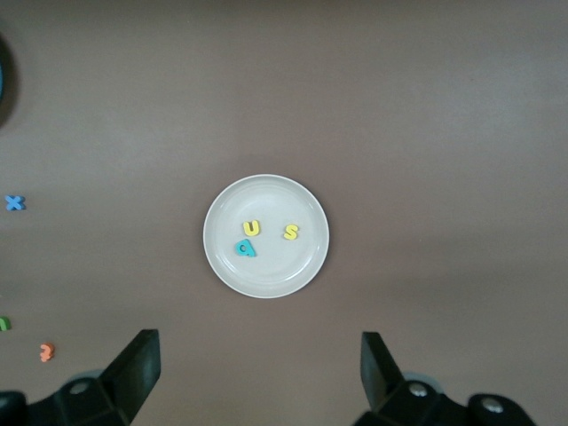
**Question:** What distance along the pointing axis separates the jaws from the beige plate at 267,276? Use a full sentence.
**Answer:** The beige plate at 267,276 lies ahead of the gripper tips, along the gripper axis, by 39.7 cm.

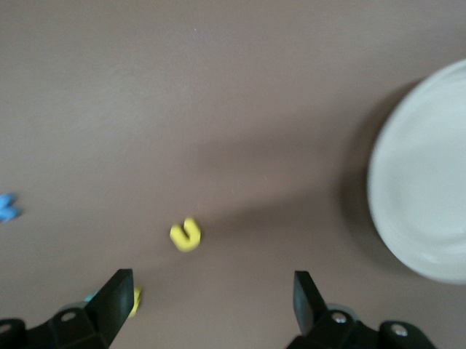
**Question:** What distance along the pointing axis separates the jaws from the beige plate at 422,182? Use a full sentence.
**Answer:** The beige plate at 422,182 lies ahead of the gripper tips, along the gripper axis, by 9.9 cm.

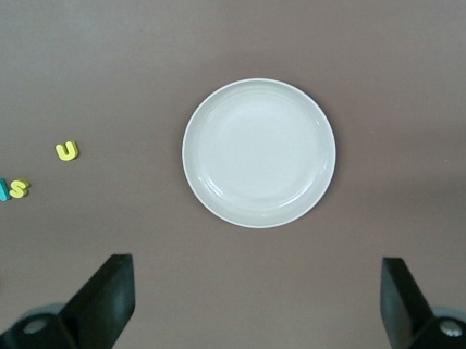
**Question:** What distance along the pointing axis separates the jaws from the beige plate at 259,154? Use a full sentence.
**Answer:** The beige plate at 259,154 lies ahead of the gripper tips, along the gripper axis, by 40.0 cm.

